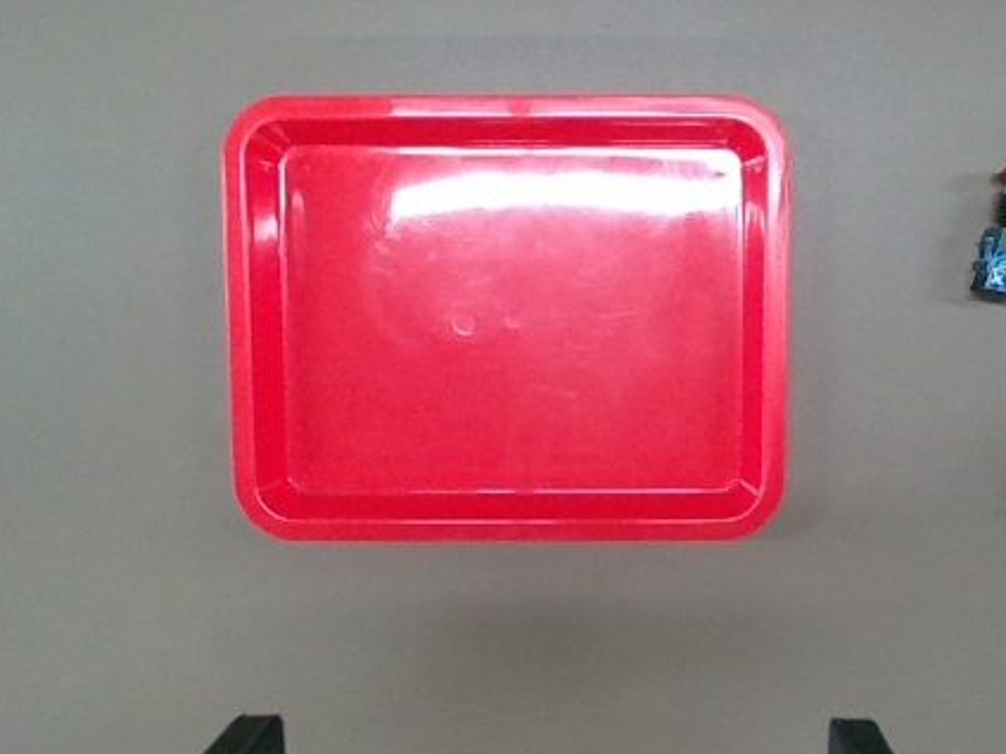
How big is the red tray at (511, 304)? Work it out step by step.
True size ≈ 32.9 cm
Opposite edges: (228, 317), (786, 317)
Size in pixels = 786 − 228 = 558 px
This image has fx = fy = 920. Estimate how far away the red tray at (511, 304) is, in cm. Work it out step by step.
Distance = focal length × true size / size in pixels = 920 × 32.9 / 558 = 54.2 cm
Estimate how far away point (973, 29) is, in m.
0.558
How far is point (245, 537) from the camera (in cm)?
58.1
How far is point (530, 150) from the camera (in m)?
0.559
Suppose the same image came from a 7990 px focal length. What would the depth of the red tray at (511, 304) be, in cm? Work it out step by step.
Distance = focal length × true size / size in pixels = 7990 × 32.9 / 558 = 471.1 cm
